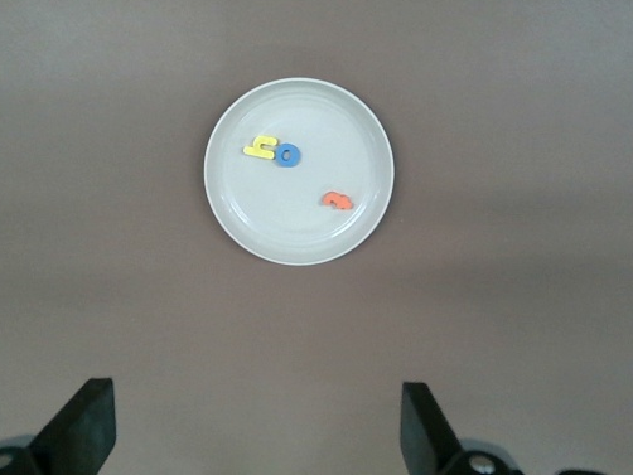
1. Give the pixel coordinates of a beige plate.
[366, 137]
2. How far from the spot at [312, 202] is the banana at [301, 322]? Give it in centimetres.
banana not visible
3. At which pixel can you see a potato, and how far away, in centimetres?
potato not visible
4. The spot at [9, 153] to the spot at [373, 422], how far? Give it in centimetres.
53.3
